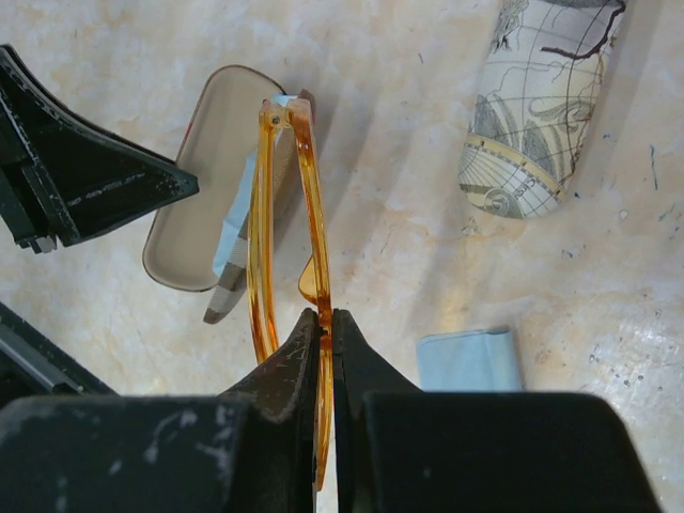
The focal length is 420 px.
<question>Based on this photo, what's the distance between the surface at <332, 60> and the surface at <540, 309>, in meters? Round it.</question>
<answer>0.22 meters.</answer>
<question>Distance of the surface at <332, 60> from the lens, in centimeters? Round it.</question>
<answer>30 centimeters.</answer>
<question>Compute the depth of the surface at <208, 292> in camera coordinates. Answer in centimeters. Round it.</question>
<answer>36 centimeters.</answer>
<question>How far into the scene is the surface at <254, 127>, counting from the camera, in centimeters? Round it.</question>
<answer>29 centimeters.</answer>
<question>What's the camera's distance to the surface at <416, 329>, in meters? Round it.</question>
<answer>0.28 meters.</answer>
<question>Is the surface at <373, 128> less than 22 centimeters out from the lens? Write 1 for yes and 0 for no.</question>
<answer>0</answer>
